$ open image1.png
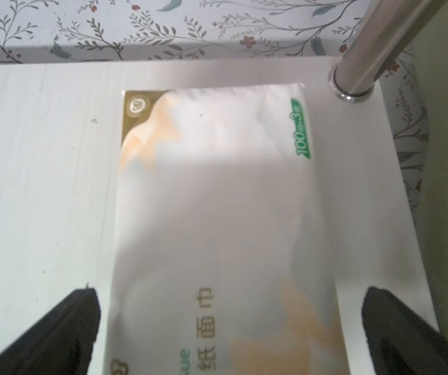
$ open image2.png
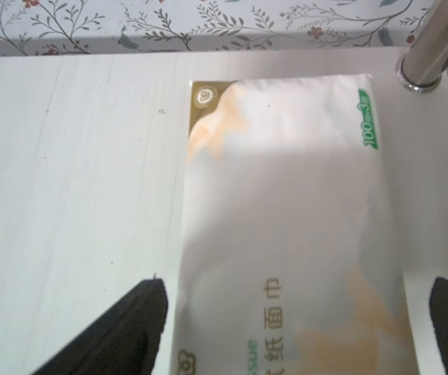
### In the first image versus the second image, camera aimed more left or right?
Right

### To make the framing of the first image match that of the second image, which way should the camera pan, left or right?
Left

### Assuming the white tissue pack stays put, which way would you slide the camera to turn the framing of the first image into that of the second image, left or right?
Left

